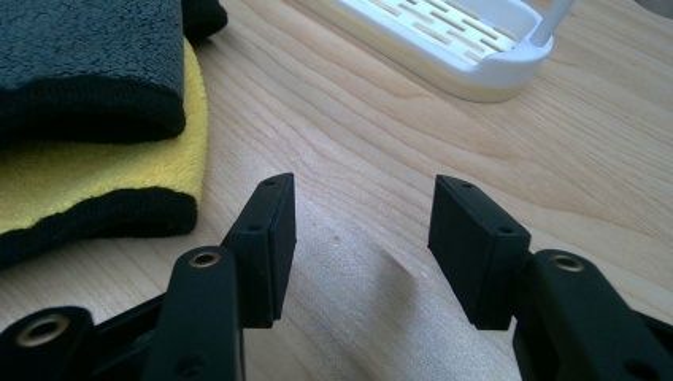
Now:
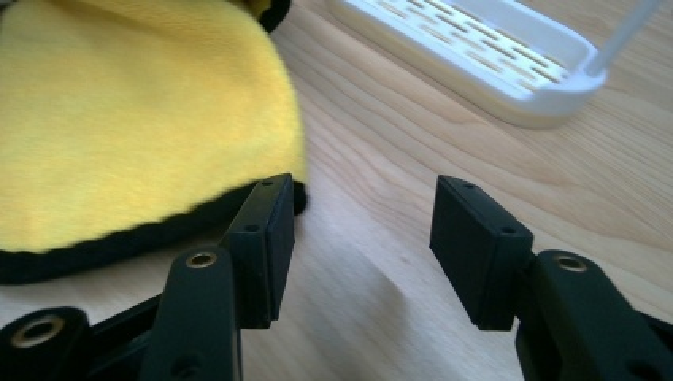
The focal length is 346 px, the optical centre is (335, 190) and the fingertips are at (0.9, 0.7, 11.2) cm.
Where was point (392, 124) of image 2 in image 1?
[333, 99]
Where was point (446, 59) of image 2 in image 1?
[394, 32]
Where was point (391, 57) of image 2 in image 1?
[337, 32]
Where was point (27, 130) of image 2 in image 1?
out of view
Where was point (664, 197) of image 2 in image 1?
[608, 169]
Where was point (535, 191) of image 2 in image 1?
[480, 165]
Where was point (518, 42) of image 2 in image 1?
[469, 14]
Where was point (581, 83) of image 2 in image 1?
[528, 53]
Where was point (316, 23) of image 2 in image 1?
out of view
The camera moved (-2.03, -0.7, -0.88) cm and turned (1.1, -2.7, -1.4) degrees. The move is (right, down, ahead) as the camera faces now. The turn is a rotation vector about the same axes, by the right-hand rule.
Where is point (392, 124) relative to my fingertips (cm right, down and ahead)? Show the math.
In image 1: (333, 99)
Lens distortion: small
Without the rotation = (333, 99) rotated by (-1.1, 2.7, 1.4) degrees = (351, 106)
Disparity in x = 351 − 392 = -41 px
Pixels from centre = 351 − 335 = 16 px
Depth = (focal length × move right − pixels from centre × move ahead) ÷ disparity = (346 × (-2.03) − 16 × (-0.88)) ÷ (-41) = (-702.38 − (-14.08)) ÷ (-41) = -688.3 ÷ (-41) = 16.8 cm
Right of the camera = (x − centre x) × depth ÷ focal length = (392 − 335) × 16.8 ÷ 346 = 2.8 cm
Down from the camera = (y − centre y) × depth ÷ focal length = (124 − 190) × 16.8 ÷ 346 = -3.2 cm
From the fingertips = (right, down, depth) − fingertips = (2.8, -3.2, 16.8) − (0.9, 0.7, 11.2) = (1.9, -3.9, 5.6) cm
Between the fingers? no
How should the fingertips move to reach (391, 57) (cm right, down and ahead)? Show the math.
In image 1: (337, 32)
Lens distortion: small
Without the rotation = (337, 32) rotated by (-1.1, 2.7, 1.4) degrees = (357, 40)
Disparity in x = 357 − 391 = -34 px
Pixels from centre = 357 − 335 = 22 px
Depth = (focal length × move right − pixels from centre × move ahead) ÷ disparity = (346 × (-2.03) − 22 × (-0.88)) ÷ (-34) = (-702.38 − (-19.36)) ÷ (-34) = -683.02 ÷ (-34) = 20.1 cm
Right of the camera = (x − centre x) × depth ÷ focal length = (391 − 335) × 20.1 ÷ 346 = 3.3 cm
Down from the camera = (y − centre y) × depth ÷ focal length = (57 − 190) × 20.1 ÷ 346 = -7.7 cm
From the fingertips = (right, down, depth) − fingertips = (3.3, -7.7, 20.1) − (0.9, 0.7, 11.2) = (2.4, -8.4, 8.9) cm
Between the fingers? no
